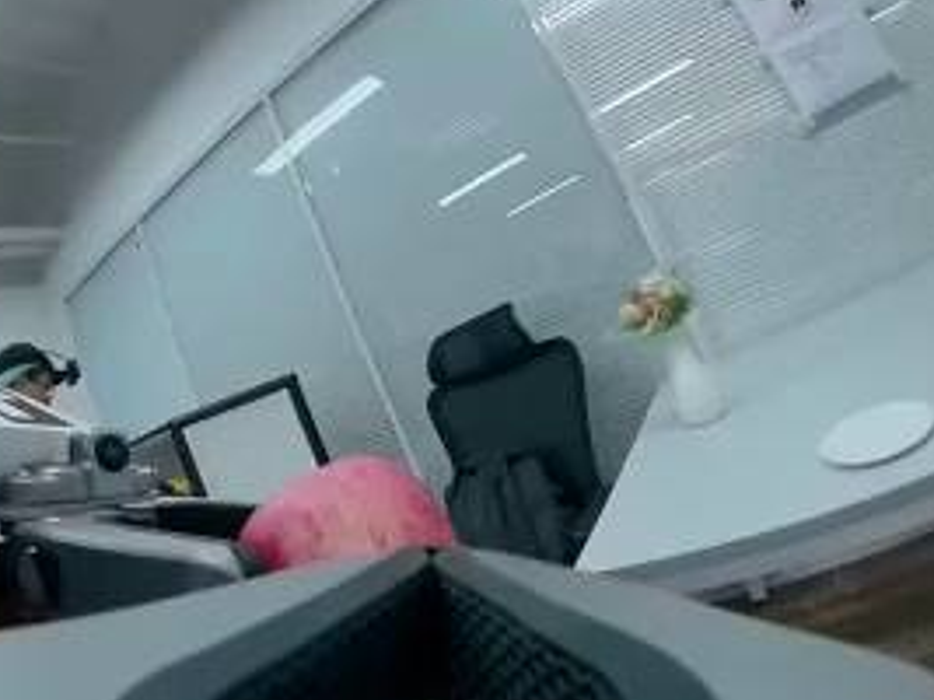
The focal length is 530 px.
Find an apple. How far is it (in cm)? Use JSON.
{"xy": [351, 516], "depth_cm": 15.3}
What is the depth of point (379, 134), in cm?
190.9
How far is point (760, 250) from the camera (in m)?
1.375
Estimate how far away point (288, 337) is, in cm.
219.8
